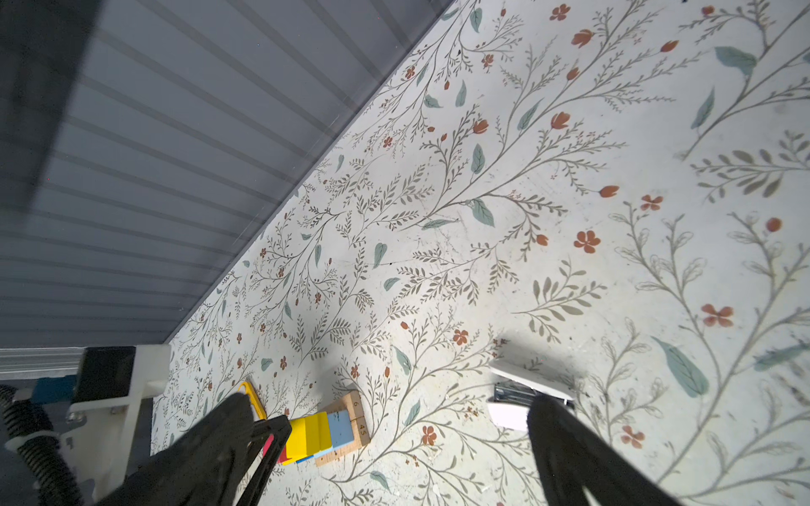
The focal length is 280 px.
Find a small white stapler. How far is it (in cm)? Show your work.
Pixel: (510, 401)
Endpoints: (514, 429), (536, 374)
Size in the image = √((536 - 514)² + (429 - 374)²) = 59 px
True size ≈ 4.0 cm
Depth = focal length × true size / size in the image = 280 × 4.0 / 59 = 19.0 cm
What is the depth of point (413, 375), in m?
0.29
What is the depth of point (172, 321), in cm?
72.3
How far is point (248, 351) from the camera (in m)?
0.48
